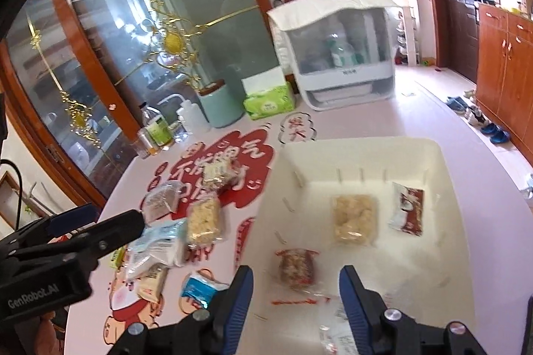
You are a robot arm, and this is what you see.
Question: Rotate the picture 90 degrees clockwise. Does the red-brown sachet near x=407, y=208 end up above or below the brown candy pack near x=297, y=268?
Answer: below

Question: Viewed in portrait after a clockwise quarter-turn, does the yellow puffed pack near x=355, y=220 lie toward the top or bottom?
Answer: bottom

Question: Moving the white bin near x=437, y=164 which way, left or right, would make it less off-centre in the picture?
Answer: left

Question: Which is nearer the left edge of the frame, the brown candy pack near x=297, y=268 or the red-brown sachet near x=407, y=208?
Answer: the brown candy pack

